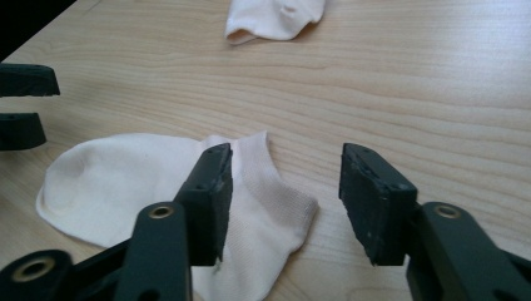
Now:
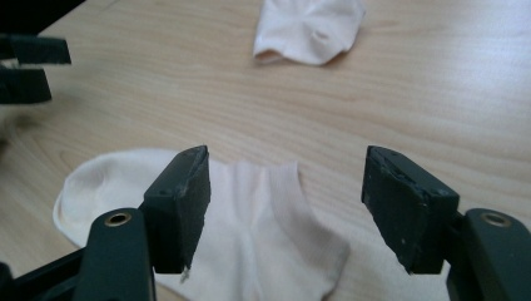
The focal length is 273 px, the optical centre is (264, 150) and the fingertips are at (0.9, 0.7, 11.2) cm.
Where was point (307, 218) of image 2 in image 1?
[276, 183]
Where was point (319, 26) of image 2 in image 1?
[288, 2]
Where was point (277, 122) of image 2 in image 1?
[249, 97]
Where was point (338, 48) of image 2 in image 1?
[306, 19]
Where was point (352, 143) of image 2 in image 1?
[321, 108]
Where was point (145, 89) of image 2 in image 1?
[125, 82]
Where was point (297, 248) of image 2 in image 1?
[266, 211]
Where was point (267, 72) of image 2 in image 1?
[240, 52]
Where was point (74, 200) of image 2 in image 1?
[56, 189]
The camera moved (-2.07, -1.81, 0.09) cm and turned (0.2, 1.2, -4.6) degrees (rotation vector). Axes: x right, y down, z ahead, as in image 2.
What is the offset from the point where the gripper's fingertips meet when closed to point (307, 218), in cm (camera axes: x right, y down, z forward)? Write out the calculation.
In image 1: (276, 183)
Lens distortion: small
Without the rotation = (276, 183) rotated by (-0.2, -1.2, 4.6) degrees = (268, 185)
Shift in x = 268 - 307 = -39 px
Pixels from centre = 268 - 264 = 4 px
Depth = (focal length * move right - pixels from centre * move ahead) / shift = (273 * (-2.07) - 4 * 0.09) / (-39) = (-565.11 - 0.36) / (-39) = -565.47 / (-39) = 14.5 cm
Right of the camera = (x - centre x) * depth / focal length = (307 - 264) * 14.5 / 273 = 2.3 cm
Down from the camera = (y - centre y) * depth / focal length = (218 - 150) * 14.5 / 273 = 3.6 cm
From the fingertips = (right, down, depth) - fingertips = (2.3, 3.6, 14.5) - (0.9, 0.7, 11.2) = (1.4, 2.9, 3.3) cm
Is that point where the fingertips would close? no
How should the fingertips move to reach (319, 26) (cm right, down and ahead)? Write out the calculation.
In image 1: (288, 2)
Lens distortion: small
Without the rotation = (288, 2) rotated by (-0.2, -1.2, 4.6) degrees = (294, 6)
Shift in x = 294 - 319 = -25 px
Pixels from centre = 294 - 264 = 30 px
Depth = (focal length * move right - pixels from centre * move ahead) / shift = (273 * (-2.07) - 30 * 0.09) / (-25) = (-565.11 - 2.7) / (-25) = -567.81 / (-25) = 22.7 cm
Right of the camera = (x - centre x) * depth / focal length = (319 - 264) * 22.7 / 273 = 4.6 cm
Down from the camera = (y - centre y) * depth / focal length = (26 - 150) * 22.7 / 273 = -10.3 cm
From the fingertips = (right, down, depth) - fingertips = (4.6, -10.3, 22.7) - (0.9, 0.7, 11.2) = (3.7, -11.0, 11.5) cm
Is that point where the fingertips would close? no
